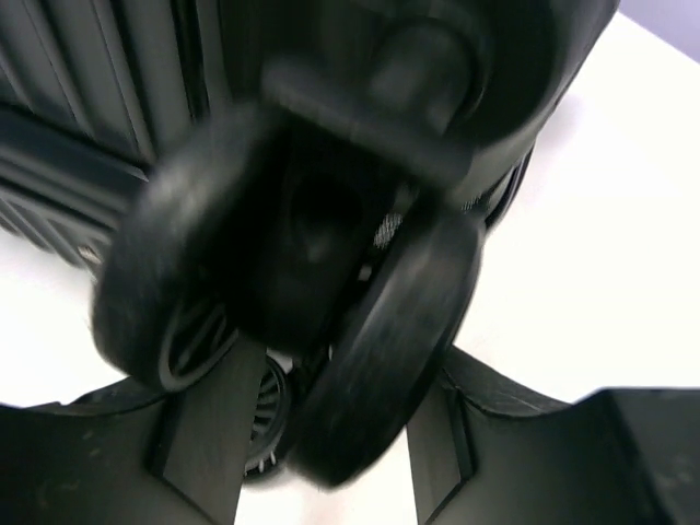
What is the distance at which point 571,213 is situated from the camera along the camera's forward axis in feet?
1.105

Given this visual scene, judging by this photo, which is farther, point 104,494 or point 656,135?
point 656,135

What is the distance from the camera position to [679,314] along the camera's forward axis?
299mm

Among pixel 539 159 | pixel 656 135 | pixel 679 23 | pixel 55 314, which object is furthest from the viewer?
pixel 679 23

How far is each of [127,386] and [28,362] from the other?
0.591 feet

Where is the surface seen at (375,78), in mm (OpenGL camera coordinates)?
(4, 33, -74)

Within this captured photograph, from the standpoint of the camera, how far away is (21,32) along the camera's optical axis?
5.34 inches

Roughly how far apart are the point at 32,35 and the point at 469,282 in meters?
0.160

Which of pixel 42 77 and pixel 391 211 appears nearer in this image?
pixel 391 211

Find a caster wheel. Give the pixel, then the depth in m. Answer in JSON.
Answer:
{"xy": [383, 350], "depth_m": 0.057}

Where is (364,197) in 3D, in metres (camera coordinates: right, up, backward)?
(0.002, 0.011, -0.068)

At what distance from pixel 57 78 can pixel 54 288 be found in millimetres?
135

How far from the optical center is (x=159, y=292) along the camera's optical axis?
56 mm

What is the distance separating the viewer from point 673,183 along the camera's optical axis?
0.382m

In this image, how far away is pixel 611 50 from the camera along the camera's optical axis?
509 mm

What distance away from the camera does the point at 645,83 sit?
1.574ft

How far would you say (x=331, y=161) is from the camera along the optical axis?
66mm
